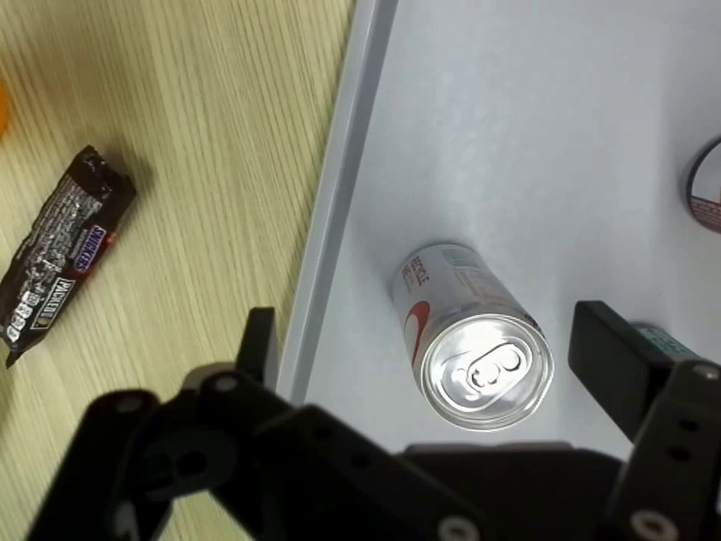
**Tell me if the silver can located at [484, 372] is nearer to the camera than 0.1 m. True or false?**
false

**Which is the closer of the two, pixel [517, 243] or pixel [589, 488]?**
pixel [589, 488]

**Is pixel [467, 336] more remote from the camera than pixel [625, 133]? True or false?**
false

